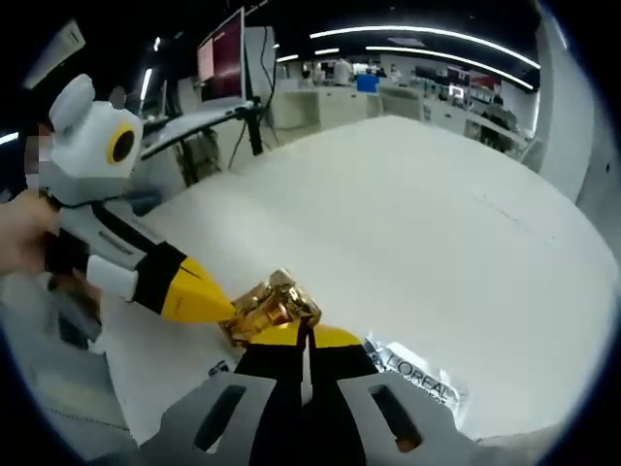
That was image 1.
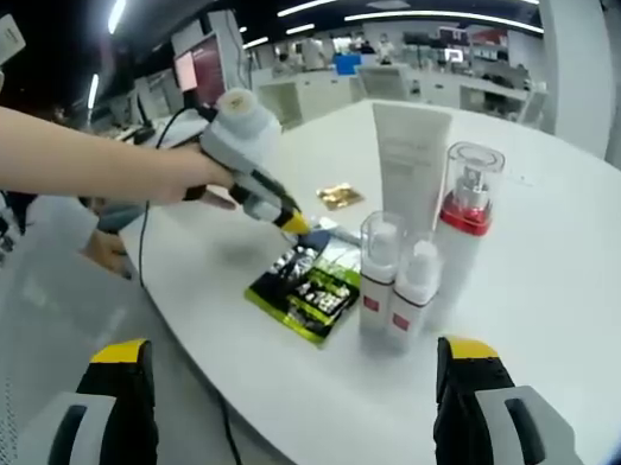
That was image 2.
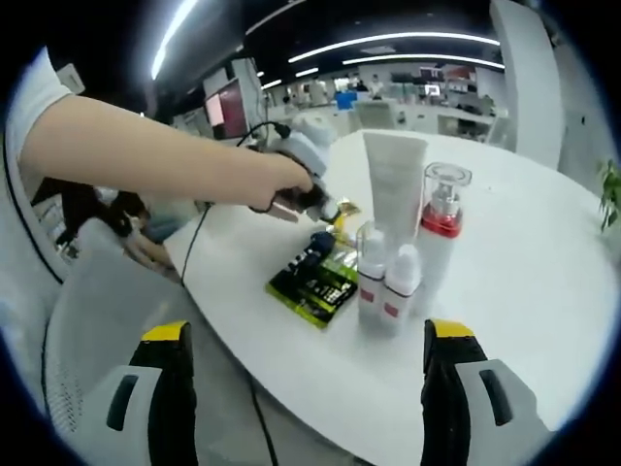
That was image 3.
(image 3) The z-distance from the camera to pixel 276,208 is 28.7 centimeters.
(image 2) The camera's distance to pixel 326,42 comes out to 383.8 centimeters.
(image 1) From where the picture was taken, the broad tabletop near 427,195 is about 29.1 centimeters away.
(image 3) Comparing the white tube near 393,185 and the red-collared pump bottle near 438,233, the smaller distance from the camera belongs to the red-collared pump bottle.
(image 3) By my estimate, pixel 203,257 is 39.9 centimeters from the camera.
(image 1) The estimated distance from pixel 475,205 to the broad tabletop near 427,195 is 10.0 centimeters.
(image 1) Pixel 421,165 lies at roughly 37.6 centimeters from the camera.
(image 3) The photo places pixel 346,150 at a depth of 77.0 centimeters.
